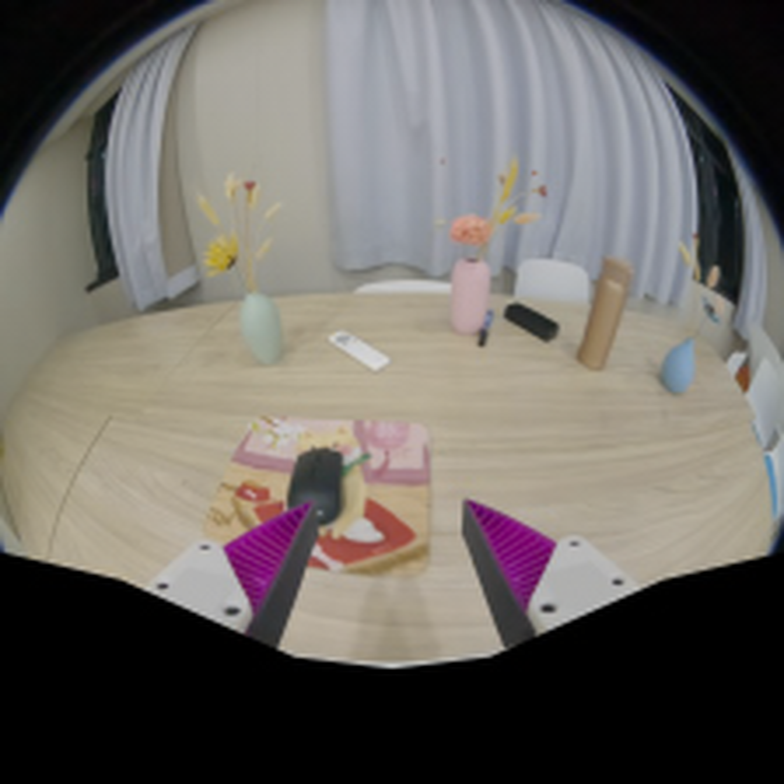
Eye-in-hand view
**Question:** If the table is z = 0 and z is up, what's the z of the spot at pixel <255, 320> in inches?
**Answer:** 3.9 inches.

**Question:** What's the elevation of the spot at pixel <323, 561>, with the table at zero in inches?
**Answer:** 0.0 inches.

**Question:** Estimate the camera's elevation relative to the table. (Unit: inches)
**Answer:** 11.9 inches.

